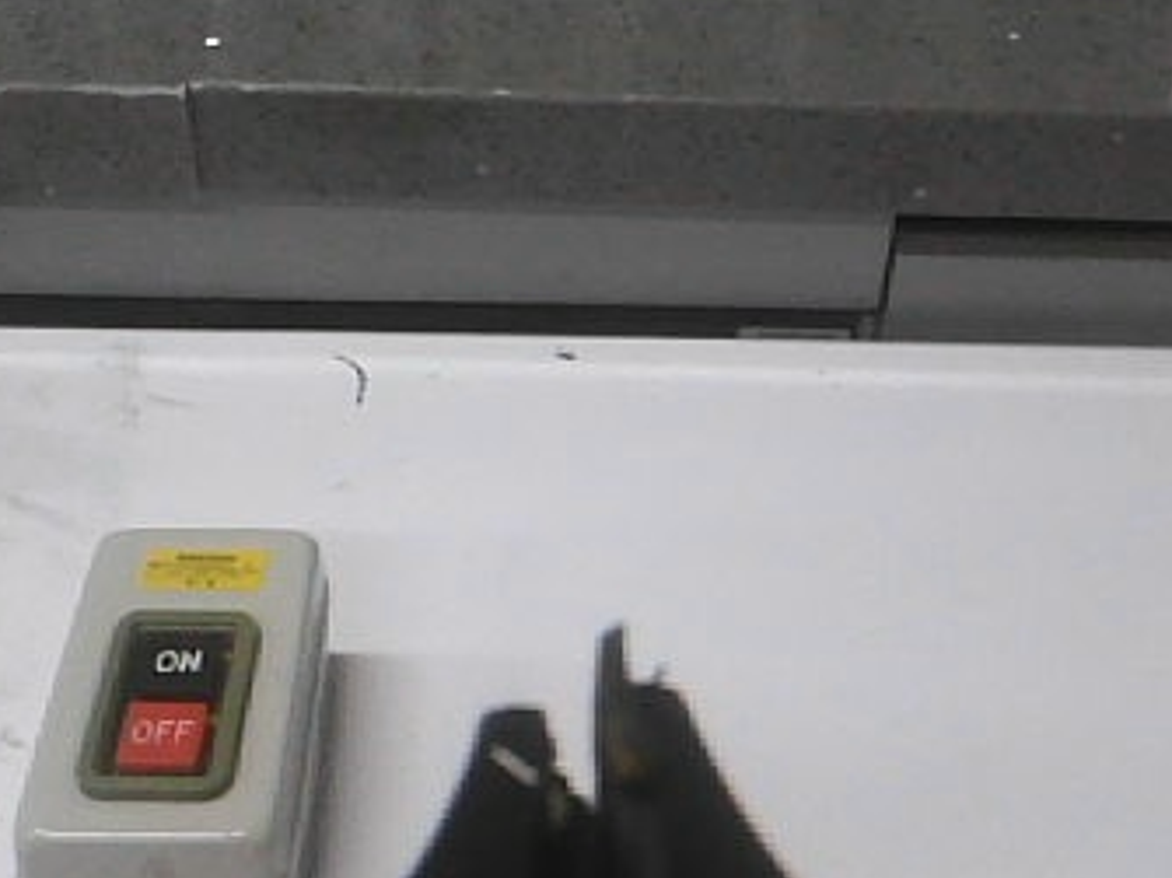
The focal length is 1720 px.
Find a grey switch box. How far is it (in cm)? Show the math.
Position in the image: (173, 760)
Endpoints: (38, 743), (316, 769)
Size in the image = sqrt((316 - 38)^2 + (769 - 743)^2) = 279 px
Physical size ≈ 6.1 cm
Depth = focal length * physical size / size in the image = 1720 * 6.1 / 279 = 37.6 cm
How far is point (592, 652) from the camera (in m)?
0.470
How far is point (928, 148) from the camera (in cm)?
52.9
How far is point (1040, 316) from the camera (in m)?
0.589
